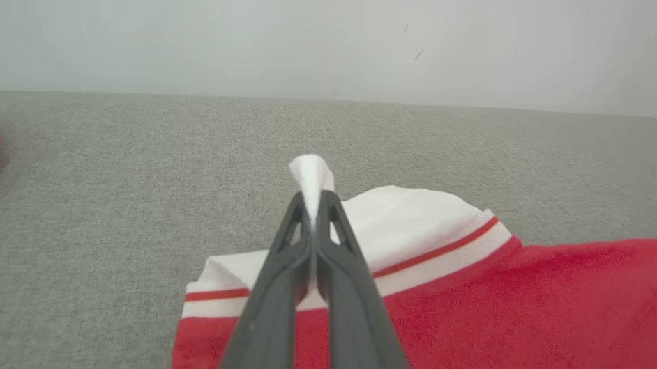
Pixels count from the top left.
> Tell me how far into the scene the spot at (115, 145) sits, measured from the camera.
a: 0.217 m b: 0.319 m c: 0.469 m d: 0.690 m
a
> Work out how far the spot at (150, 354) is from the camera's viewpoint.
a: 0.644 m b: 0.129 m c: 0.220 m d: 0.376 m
b
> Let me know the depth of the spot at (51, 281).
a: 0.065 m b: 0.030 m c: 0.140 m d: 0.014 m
c
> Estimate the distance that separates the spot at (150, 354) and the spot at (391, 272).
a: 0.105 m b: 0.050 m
a
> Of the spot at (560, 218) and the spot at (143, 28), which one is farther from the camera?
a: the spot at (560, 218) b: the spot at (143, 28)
b
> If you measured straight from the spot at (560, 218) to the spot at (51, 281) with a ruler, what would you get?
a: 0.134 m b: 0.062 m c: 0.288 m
c
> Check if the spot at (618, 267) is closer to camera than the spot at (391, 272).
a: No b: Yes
a
